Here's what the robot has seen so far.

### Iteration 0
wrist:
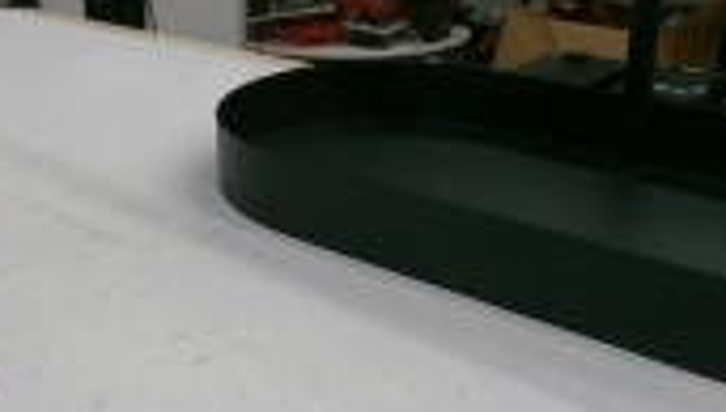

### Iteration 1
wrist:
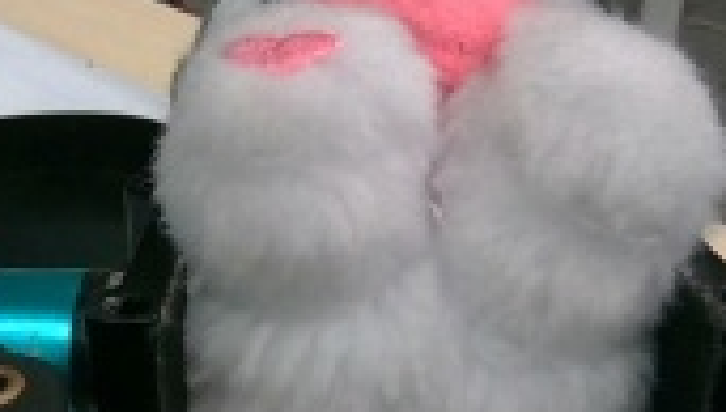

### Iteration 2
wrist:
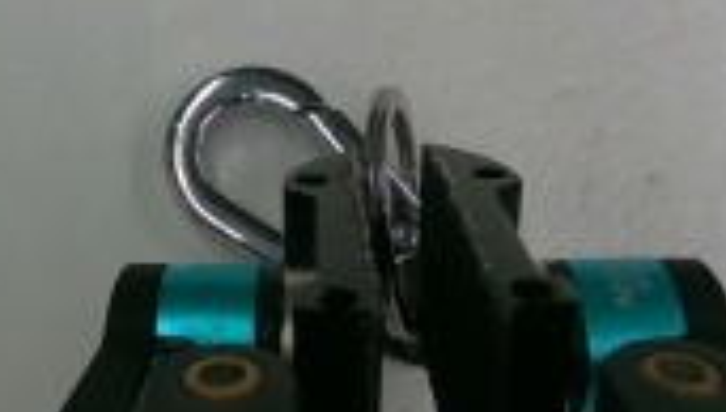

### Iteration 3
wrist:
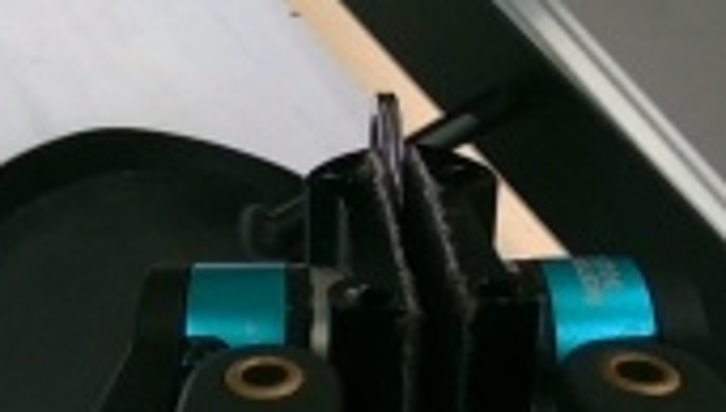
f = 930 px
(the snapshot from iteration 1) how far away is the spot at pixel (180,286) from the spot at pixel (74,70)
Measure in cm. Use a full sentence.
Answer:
distance from the spot at pixel (74,70) to the spot at pixel (180,286) is roughly 35.0 centimetres
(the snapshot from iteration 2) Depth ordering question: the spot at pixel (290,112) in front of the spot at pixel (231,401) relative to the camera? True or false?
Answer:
False.
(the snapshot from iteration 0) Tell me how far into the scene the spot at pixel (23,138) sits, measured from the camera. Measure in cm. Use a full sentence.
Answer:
The estimated depth of the spot at pixel (23,138) from the camera is 43.0 centimetres.
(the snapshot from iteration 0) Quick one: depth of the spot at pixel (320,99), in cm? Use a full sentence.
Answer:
The spot at pixel (320,99) lies at roughly 44.4 centimetres from the camera.
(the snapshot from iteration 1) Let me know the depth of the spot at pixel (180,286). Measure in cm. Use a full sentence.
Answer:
The estimated depth of the spot at pixel (180,286) from the camera is 8.3 centimetres.
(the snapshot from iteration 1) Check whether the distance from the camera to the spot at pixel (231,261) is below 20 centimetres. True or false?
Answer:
True.
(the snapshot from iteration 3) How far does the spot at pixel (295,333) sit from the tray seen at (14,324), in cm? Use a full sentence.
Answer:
distance from the tray seen at (14,324) to the spot at pixel (295,333) is roughly 22.9 centimetres
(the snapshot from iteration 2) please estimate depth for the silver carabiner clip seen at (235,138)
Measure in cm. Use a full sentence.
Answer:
The silver carabiner clip seen at (235,138) appears at a camera distance of 12.6 centimetres.
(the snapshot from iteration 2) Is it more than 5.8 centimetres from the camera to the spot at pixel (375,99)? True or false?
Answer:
True.
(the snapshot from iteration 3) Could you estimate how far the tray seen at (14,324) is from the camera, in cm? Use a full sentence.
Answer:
The tray seen at (14,324) appears at a camera distance of 28.6 centimetres.
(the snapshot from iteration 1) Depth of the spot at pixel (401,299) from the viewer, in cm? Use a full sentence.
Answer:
The z-distance from the camera to the spot at pixel (401,299) is 8.0 centimetres.
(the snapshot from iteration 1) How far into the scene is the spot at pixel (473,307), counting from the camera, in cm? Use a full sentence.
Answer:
Along the camera's viewing axis, the spot at pixel (473,307) is 8.1 centimetres out.
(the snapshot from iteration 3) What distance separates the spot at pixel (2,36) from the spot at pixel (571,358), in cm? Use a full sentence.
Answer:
The spot at pixel (571,358) lies at a distance from the spot at pixel (2,36) of about 31.1 centimetres.
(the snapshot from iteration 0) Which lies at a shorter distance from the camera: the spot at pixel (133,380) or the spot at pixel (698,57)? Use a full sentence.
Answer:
Looking at the spot at pixel (133,380) and the spot at pixel (698,57), what sits nearer the lens is the spot at pixel (133,380).
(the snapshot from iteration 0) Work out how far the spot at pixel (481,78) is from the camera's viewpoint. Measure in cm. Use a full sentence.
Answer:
Seen from the camera, the spot at pixel (481,78) lies at a depth of 44.0 centimetres.
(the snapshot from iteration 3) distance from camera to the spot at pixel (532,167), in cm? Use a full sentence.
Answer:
Along the camera's viewing axis, the spot at pixel (532,167) is 12.8 centimetres out.
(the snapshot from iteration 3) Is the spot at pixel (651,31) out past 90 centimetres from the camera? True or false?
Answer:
True.
